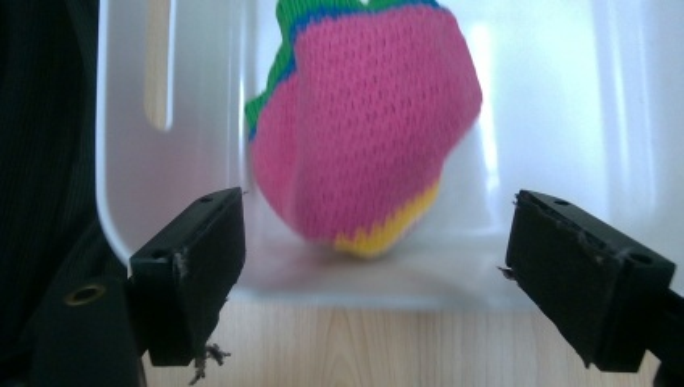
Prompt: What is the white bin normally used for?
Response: It is used for holding or storing things.

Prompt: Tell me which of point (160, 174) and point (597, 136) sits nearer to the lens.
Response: point (160, 174)

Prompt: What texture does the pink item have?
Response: Ribbed knit

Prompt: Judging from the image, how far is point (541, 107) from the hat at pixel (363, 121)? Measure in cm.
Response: 13.3 centimeters

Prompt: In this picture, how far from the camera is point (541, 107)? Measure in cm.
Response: 21.0 centimeters

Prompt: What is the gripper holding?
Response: Nothing

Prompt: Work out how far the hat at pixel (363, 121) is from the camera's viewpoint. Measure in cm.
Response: 14.1 centimeters

